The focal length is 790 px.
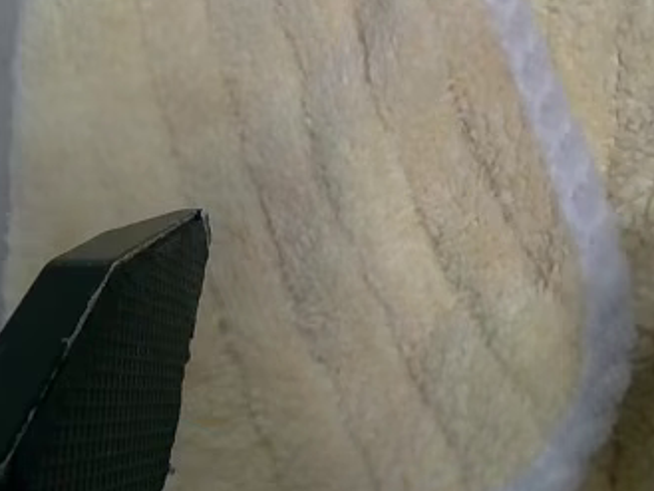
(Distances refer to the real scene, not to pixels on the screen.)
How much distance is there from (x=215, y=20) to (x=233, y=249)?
40mm

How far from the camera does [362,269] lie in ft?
0.406

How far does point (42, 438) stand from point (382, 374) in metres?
0.062

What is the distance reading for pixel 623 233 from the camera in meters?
0.114

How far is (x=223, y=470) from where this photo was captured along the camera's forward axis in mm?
120

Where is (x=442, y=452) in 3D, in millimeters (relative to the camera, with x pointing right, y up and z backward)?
(17, -29, -114)

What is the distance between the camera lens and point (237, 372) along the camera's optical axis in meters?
0.125

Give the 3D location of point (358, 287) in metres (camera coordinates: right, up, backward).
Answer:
(0.005, -0.006, -0.123)

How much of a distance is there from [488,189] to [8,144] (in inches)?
3.51

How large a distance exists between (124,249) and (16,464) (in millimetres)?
27

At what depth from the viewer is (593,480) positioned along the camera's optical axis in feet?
0.355

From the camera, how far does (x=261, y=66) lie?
133 millimetres

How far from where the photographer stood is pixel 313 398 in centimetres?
12.1

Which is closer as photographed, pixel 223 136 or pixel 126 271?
pixel 126 271

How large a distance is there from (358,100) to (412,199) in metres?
0.020

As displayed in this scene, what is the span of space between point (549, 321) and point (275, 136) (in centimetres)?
5.3

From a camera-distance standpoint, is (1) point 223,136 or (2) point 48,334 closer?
(2) point 48,334

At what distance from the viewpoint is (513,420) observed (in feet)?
0.370

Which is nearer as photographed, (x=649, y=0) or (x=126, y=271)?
(x=126, y=271)

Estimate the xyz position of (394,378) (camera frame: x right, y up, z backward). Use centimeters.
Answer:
(1.0, -2.0, -11.8)

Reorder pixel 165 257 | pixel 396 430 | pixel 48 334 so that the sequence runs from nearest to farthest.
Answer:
pixel 48 334, pixel 165 257, pixel 396 430

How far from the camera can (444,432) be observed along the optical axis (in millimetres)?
115

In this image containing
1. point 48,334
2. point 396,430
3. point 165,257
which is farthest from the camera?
point 396,430
